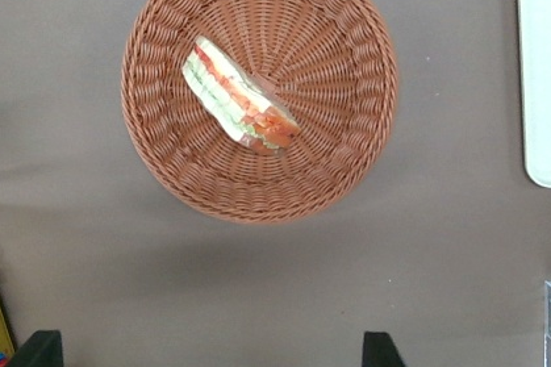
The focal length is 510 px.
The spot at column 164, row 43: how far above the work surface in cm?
2.2cm
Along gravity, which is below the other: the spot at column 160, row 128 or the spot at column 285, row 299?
the spot at column 285, row 299
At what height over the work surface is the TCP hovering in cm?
45.5cm
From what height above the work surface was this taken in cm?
60.3cm
